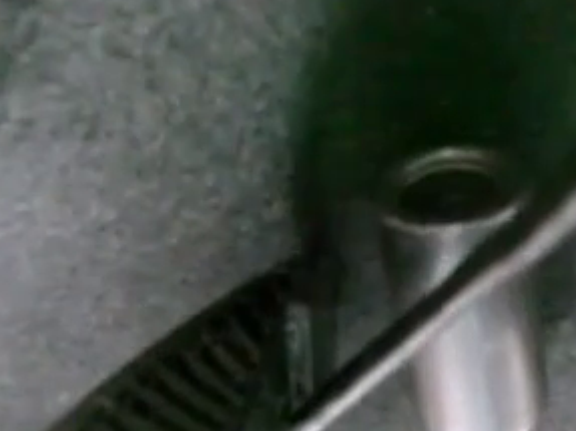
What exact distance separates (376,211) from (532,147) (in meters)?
0.021

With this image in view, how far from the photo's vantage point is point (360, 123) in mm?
103

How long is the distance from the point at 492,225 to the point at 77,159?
0.168ft

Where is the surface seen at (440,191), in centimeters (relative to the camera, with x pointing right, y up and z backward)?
(1.7, 0.3, -10.2)

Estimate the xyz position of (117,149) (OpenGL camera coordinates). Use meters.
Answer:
(-0.021, 0.008, -0.112)

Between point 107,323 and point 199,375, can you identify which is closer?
point 199,375

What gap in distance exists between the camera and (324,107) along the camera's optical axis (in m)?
0.103

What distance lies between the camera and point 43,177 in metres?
0.117

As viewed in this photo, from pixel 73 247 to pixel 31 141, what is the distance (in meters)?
0.016

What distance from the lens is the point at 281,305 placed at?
110 mm

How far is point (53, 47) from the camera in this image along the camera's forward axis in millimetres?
105

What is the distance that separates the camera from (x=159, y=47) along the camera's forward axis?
4.04 inches

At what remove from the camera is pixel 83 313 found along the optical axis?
13.1cm

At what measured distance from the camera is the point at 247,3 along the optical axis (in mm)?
97

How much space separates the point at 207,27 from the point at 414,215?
1.22 inches

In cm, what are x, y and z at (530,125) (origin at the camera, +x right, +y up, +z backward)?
(2.7, 1.0, -9.9)

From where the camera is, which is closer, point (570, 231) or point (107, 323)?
point (570, 231)

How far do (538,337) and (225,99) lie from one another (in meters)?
0.048

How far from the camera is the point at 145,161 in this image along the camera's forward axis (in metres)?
0.112

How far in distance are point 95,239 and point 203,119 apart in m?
0.025
